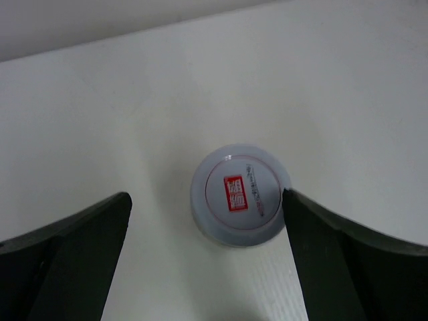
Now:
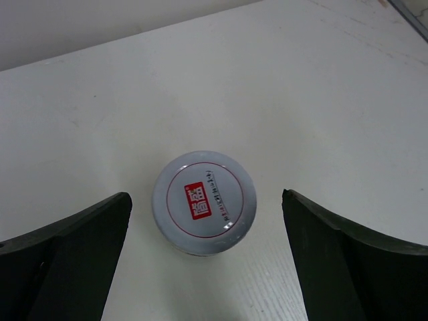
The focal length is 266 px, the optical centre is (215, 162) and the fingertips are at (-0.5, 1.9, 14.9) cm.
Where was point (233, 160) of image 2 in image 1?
[271, 155]
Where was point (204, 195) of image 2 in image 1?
[242, 188]
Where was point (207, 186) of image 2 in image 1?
[246, 179]
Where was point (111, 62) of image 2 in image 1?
[150, 50]
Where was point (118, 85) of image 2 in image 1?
[155, 73]
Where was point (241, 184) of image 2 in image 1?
[279, 179]
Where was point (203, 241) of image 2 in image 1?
[239, 233]
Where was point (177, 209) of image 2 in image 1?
[215, 200]
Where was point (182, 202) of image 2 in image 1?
[220, 193]
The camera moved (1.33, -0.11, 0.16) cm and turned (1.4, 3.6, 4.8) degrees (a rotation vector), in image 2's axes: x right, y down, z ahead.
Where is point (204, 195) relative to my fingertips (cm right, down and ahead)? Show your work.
Match in image 1: (242, 188)
Lens distortion: small
With the camera's turn undone = (242, 188) rotated by (-1.4, -3.6, -4.8) degrees = (228, 193)
Disparity in x = 228 − 204 = 24 px
Pixels from centre = 228 − 215 = 13 px
Depth = (focal length × move right − pixels from centre × move ahead) ÷ disparity = (266 × 1.33 − 13 × 0.16) ÷ 24 = (353.78 − 2.08) ÷ 24 = 351.7 ÷ 24 = 14.7 cm
Right of the camera = (x − centre x) × depth ÷ focal length = (204 − 215) × 14.7 ÷ 266 = -0.6 cm
Down from the camera = (y − centre y) × depth ÷ focal length = (195 − 162) × 14.7 ÷ 266 = 1.8 cm
From the fingertips = (right, down, depth) − fingertips = (-0.6, 1.8, 14.7) − (-0.5, 1.9, 14.9) = (-0.1, -0.1, -0.2) cm
Between the fingers? yes
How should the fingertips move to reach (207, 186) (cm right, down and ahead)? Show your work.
Match in image 1: (246, 179)
Lens distortion: small
With the camera's turn undone = (246, 179) rotated by (-1.4, -3.6, -4.8) degrees = (231, 183)
Disparity in x = 231 − 207 = 24 px
Pixels from centre = 231 − 215 = 16 px
Depth = (focal length × move right − pixels from centre × move ahead) ÷ disparity = (266 × 1.33 − 16 × 0.16) ÷ 24 = (353.78 − 2.56) ÷ 24 = 351.22 ÷ 24 = 14.6 cm
Right of the camera = (x − centre x) × depth ÷ focal length = (207 − 215) × 14.6 ÷ 266 = -0.4 cm
Down from the camera = (y − centre y) × depth ÷ focal length = (186 − 162) × 14.6 ÷ 266 = 1.3 cm
From the fingertips = (right, down, depth) − fingertips = (-0.4, 1.3, 14.6) − (-0.5, 1.9, 14.9) = (0.1, -0.6, -0.3) cm
Between the fingers? yes
